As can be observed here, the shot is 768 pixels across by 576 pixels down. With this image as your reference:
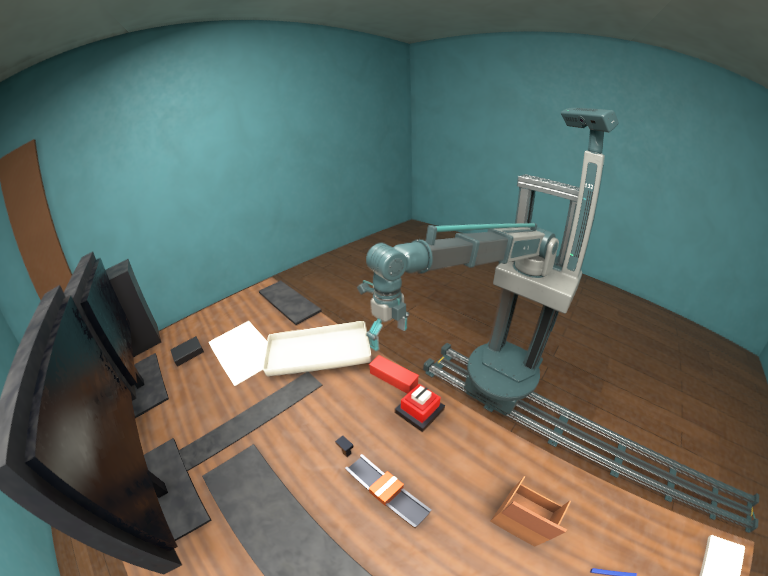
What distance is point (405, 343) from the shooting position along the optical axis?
2091mm

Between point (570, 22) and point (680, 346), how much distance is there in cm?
320.2

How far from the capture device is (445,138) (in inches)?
135.87

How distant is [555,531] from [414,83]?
14.547 feet

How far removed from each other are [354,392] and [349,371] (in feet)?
0.294

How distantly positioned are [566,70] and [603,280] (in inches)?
92.99

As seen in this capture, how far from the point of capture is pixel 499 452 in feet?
2.084

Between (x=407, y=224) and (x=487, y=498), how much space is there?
3981mm

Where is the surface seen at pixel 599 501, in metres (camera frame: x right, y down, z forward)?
(0.538, 0.533, 0.448)

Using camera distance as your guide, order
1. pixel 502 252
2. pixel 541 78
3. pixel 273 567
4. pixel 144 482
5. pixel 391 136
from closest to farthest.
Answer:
1. pixel 144 482
2. pixel 273 567
3. pixel 502 252
4. pixel 541 78
5. pixel 391 136

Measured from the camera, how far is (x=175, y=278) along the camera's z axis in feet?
7.297

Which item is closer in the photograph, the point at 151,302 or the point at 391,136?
the point at 151,302

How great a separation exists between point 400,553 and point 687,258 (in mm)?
3525

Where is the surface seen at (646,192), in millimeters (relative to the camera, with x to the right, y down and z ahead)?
(2645, -962, 1995)

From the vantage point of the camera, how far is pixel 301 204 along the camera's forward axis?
298.8 cm

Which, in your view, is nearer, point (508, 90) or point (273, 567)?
point (273, 567)

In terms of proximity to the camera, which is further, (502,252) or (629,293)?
(629,293)

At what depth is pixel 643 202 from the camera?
2060mm

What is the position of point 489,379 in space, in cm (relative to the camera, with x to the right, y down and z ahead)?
(57.0, 49.4, 146.0)

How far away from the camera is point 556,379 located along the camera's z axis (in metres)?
1.678

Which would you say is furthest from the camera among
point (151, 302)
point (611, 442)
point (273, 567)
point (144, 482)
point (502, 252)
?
point (151, 302)

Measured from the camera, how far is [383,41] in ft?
9.109

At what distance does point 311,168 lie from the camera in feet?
9.521
